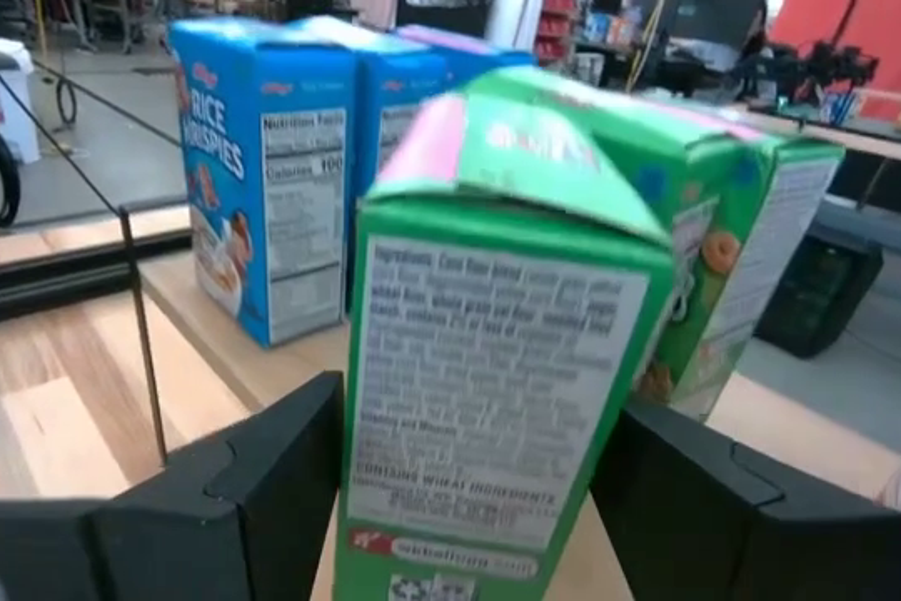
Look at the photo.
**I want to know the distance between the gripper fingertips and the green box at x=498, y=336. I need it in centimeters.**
3.0 centimetres.

